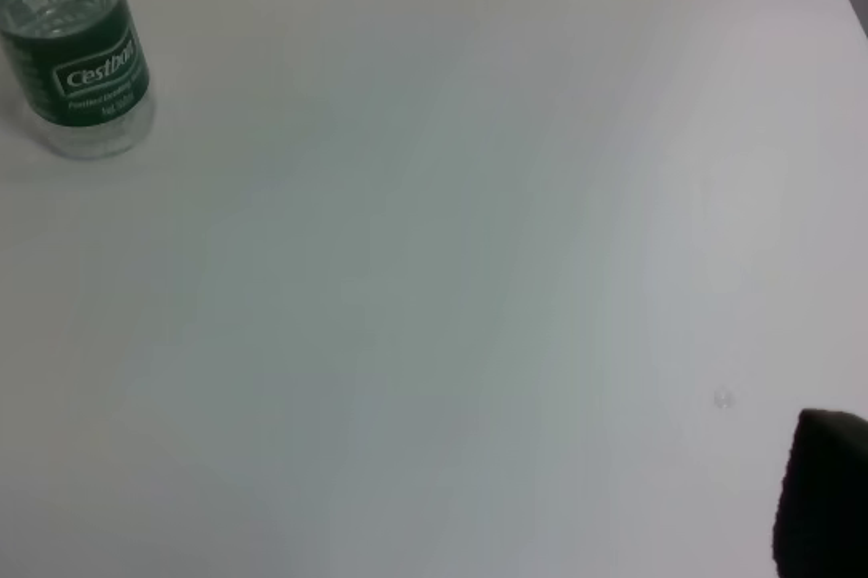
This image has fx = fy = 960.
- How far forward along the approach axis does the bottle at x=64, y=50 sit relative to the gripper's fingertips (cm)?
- approx. 31.7 centimeters
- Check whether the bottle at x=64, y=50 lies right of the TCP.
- no
